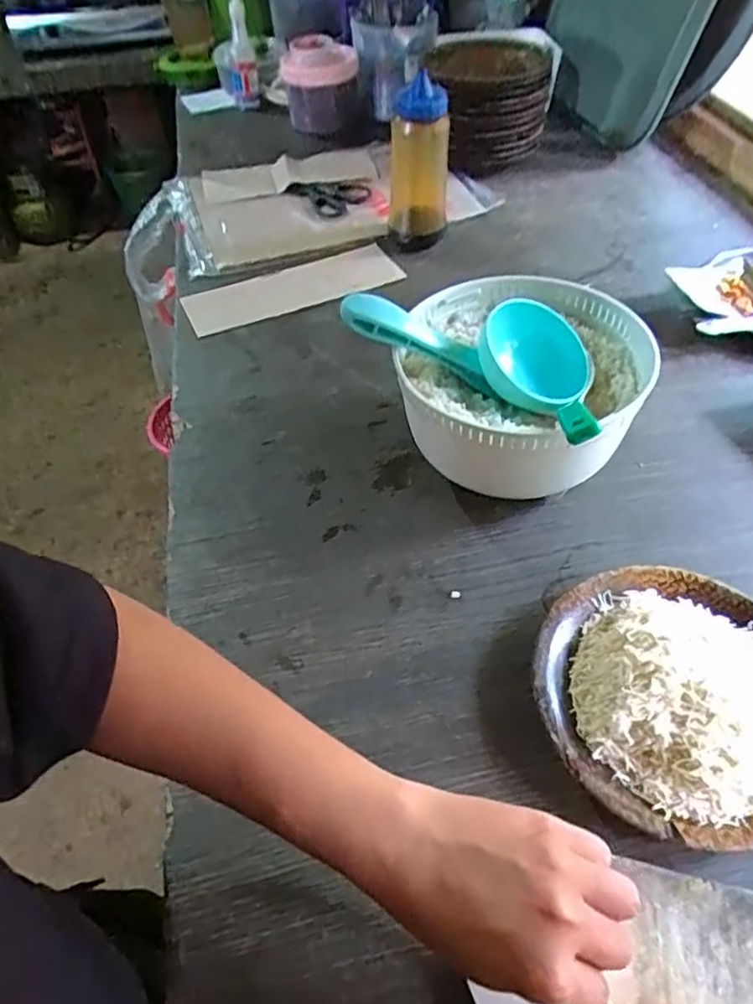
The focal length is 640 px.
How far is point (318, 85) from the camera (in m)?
1.032
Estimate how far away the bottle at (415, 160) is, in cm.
79.1
